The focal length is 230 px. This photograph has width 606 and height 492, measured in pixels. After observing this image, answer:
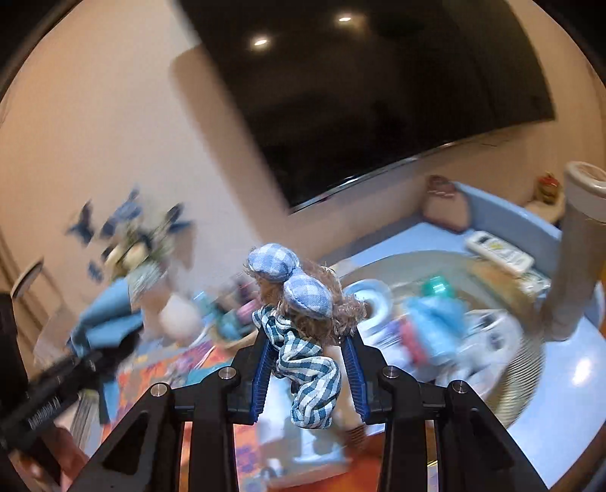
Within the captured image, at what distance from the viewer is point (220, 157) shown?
0.402 metres

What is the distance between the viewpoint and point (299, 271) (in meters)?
0.100

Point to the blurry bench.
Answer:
(568, 397)

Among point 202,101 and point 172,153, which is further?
point 172,153

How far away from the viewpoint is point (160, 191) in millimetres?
408

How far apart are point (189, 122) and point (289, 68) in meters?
0.223

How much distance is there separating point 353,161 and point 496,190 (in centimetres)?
55.7

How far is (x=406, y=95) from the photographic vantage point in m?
0.300

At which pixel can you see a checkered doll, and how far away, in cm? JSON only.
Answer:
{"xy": [299, 322], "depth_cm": 10.1}

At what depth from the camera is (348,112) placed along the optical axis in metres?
0.312

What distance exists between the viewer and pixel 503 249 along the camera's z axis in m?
0.292

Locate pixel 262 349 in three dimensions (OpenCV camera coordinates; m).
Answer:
(-0.018, 0.034, 0.092)

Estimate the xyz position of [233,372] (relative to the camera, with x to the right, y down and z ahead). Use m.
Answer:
(-0.026, 0.037, 0.074)

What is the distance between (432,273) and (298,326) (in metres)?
0.275

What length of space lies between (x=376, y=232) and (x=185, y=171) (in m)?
0.446

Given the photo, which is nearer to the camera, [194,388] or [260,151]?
[194,388]

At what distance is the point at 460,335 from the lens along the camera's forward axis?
179 millimetres

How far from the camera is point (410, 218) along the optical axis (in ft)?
1.692

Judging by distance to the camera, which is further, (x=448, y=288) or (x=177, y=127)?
(x=177, y=127)
